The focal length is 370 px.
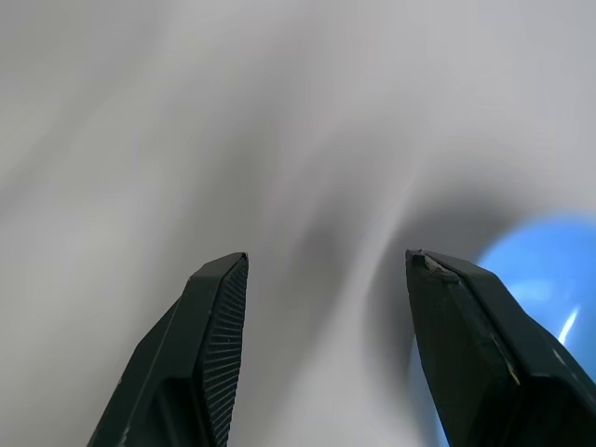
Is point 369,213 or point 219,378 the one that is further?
point 369,213

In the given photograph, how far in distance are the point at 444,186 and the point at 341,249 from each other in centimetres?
7.6

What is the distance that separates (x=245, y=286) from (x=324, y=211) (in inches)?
3.43

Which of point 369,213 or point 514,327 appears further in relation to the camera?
point 369,213

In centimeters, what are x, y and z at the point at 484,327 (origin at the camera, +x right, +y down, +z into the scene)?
(3.3, 1.8, 6.3)

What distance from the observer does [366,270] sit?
0.18 m

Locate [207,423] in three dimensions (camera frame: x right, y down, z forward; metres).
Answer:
(-0.015, 0.035, 0.063)

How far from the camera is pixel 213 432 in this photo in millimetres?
65

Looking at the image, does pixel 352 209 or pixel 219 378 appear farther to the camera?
pixel 352 209

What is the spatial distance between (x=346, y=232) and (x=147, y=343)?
0.13 metres

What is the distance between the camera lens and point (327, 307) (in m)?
0.17

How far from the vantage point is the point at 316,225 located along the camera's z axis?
0.18 metres

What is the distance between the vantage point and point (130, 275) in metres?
0.15

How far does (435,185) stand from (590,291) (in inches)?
3.79

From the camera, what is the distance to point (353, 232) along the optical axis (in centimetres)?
18.3

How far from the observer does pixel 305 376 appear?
153mm

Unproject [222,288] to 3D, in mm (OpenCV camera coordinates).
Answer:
(-15, 13, 75)

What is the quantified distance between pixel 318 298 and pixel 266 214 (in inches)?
1.77

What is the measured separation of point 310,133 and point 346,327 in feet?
0.32

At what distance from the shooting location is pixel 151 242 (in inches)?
6.09

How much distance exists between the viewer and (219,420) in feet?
0.22
